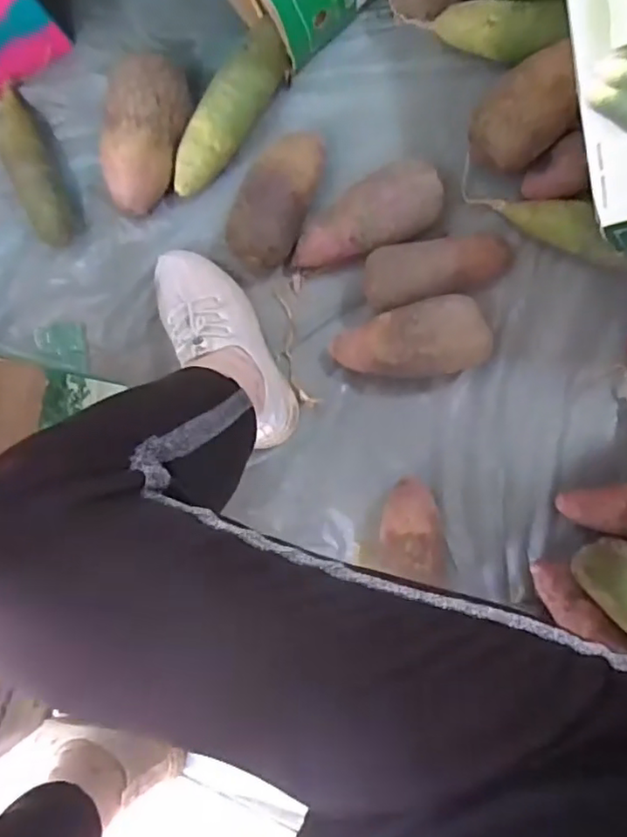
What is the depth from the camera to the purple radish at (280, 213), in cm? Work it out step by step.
Edges: (299, 131), (249, 274)
Physical span across the view ≈ 16.4 cm
Span in the image = √((299 - 249)² + (274 - 131)²) = 151 px
Focal length ≈ 610 px
Distance = focal length · physical span / span in the image = 610 · 16.4 / 151 = 66.3 cm
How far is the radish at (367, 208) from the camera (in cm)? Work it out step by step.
Edges: (291, 261), (443, 185)
Physical span across the view ≈ 18.1 cm
Span in the image = √((443 - 291)² + (261 - 185)²) = 170 px
Distance = focal length · physical span / span in the image = 610 · 18.1 / 170 = 64.9 cm
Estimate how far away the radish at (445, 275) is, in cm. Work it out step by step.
Edges: (363, 284), (510, 247)
Physical span across the view ≈ 16.1 cm
Span in the image = √((510 - 363)² + (284 - 247)²) = 152 px
Distance = focal length · physical span / span in the image = 610 · 16.1 / 152 = 64.6 cm
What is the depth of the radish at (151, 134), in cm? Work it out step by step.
Edges: (155, 53), (133, 216)
Physical span across the view ≈ 18.2 cm
Span in the image = √((155 - 133)² + (216 - 53)²) = 164 px
Distance = focal length · physical span / span in the image = 610 · 18.2 / 164 = 67.7 cm
